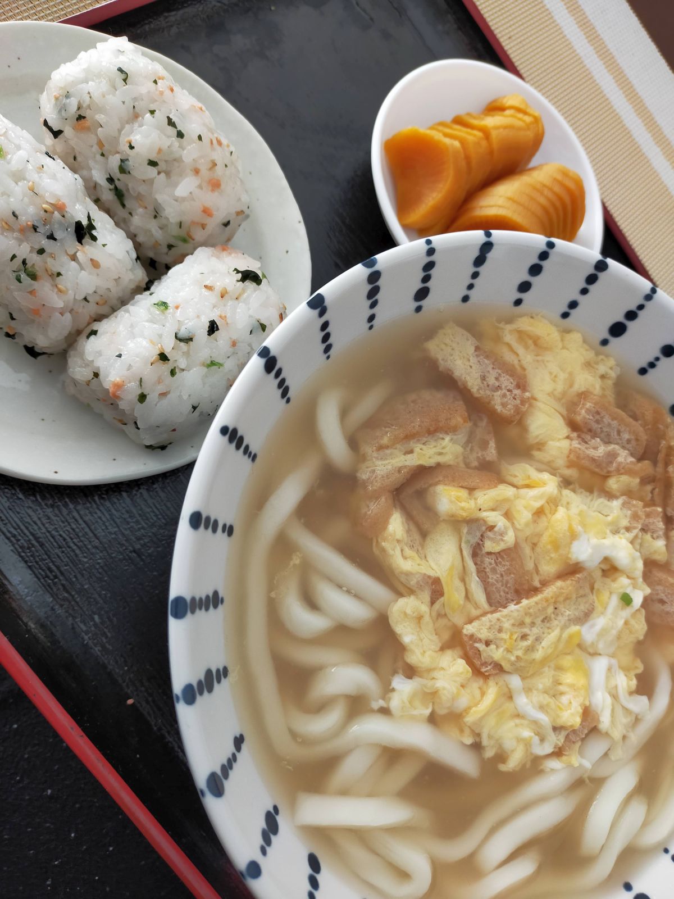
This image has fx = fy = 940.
How broad is the rice ball located at [144, 151] (centimetres)? Reply in plain English. -> My estimate is 4.4 cm.
Measured side to side, is the fried tofu slice located at [530, 629] larger than 5 cm? Reply YES or NO. -> NO
Camera-to-fried tofu slice located at [530, 629] range (centimetres)? Reply in plain English. -> 28.9 cm, roughly.
If you measured the fried tofu slice located at [530, 629] with a tape, what would you get along its longest side (centimetres)? Reply in plain English. -> Somewhere around 4.2 cm.
length the rice ball located at [144, 151] please
(Unit: centimetres) Reply in plain English. -> 7.3 cm or so.
